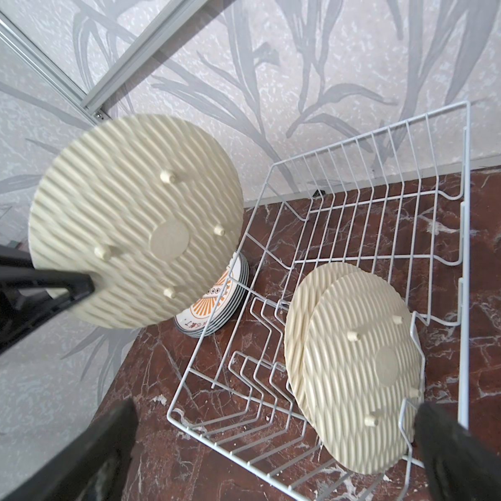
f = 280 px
To centre the ribbed cream plate at <135, 218> by extending the frame, which side should I extend, left or right?
Options: right | left

left

Of two statements, 'the ribbed cream plate at <135, 218> is left of the centre' and 'the ribbed cream plate at <135, 218> is right of the centre', which is false, the second or the first?
Options: the second | the first

the second

